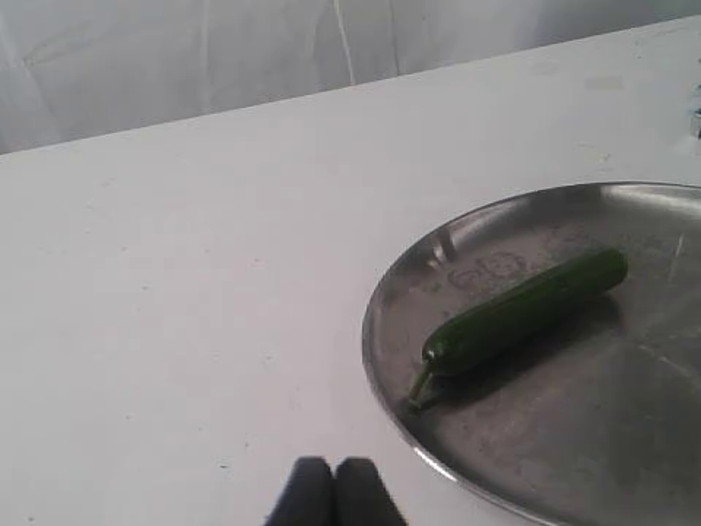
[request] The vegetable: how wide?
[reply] about 0.021 m
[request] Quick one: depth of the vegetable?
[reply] about 0.309 m
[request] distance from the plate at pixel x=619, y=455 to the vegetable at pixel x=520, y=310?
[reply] about 0.073 m
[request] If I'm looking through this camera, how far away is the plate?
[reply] about 0.266 m
